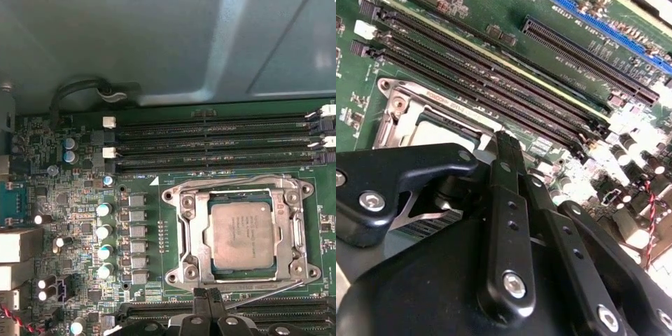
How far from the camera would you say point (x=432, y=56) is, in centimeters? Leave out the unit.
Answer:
15.2
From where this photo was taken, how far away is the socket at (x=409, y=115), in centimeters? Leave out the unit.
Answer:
16.6
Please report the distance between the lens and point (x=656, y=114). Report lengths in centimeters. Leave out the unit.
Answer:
18.3
